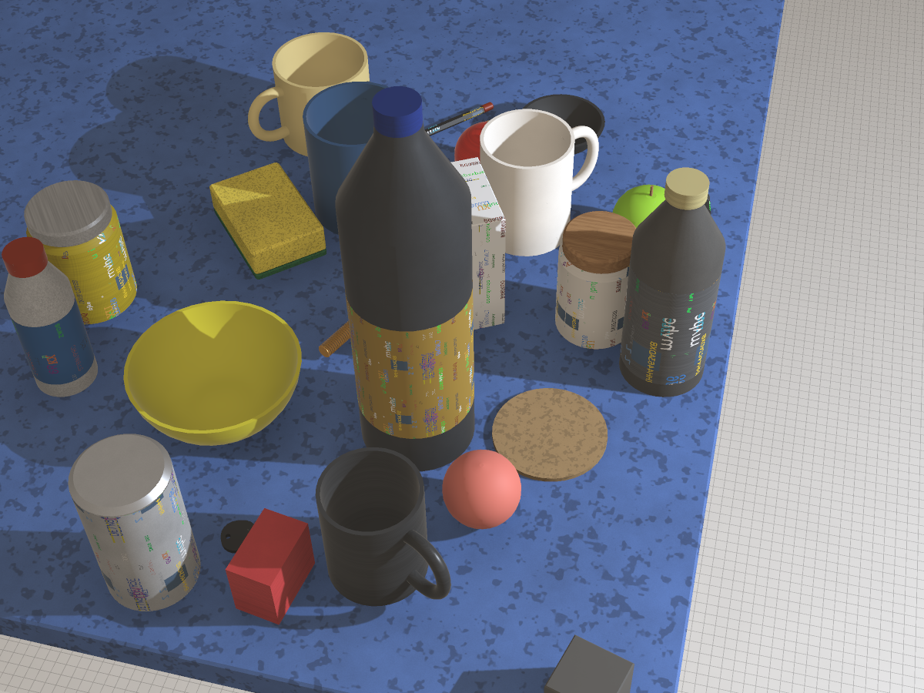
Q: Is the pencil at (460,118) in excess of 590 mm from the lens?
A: Yes.
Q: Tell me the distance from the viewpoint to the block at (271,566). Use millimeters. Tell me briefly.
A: Roughly 880 mm from the viewpoint.
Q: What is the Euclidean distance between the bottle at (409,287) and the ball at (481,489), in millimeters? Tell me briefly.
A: Straight line: 161 mm.
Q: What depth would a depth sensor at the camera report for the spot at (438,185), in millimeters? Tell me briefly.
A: The camera is 818 mm from the spot at (438,185).
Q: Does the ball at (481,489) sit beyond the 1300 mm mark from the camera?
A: No.
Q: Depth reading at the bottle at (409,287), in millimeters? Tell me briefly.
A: Close to 847 mm.
